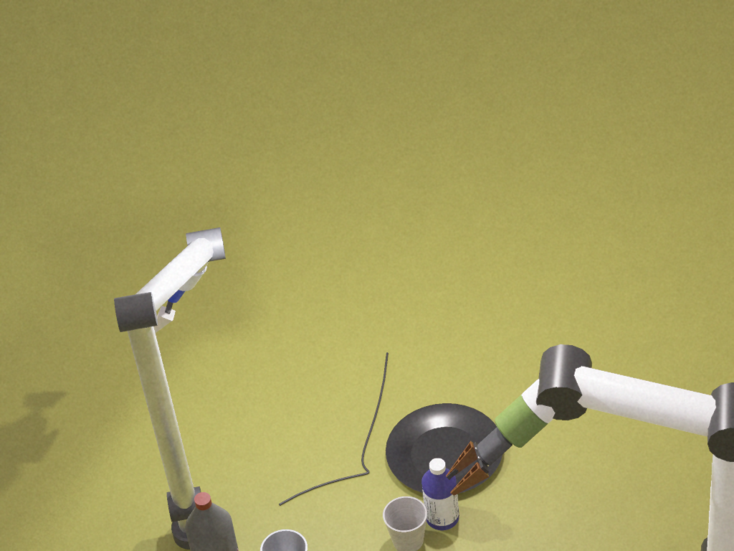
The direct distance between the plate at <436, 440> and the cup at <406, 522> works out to 0.23 metres.
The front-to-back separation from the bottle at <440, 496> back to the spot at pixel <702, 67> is 0.96 metres.
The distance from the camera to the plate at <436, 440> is 4.19 metres.
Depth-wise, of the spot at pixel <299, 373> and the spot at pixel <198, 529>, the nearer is the spot at pixel <198, 529>.
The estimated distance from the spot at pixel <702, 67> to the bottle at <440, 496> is 1.49 metres.
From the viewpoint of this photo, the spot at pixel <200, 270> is 3.90 metres away.
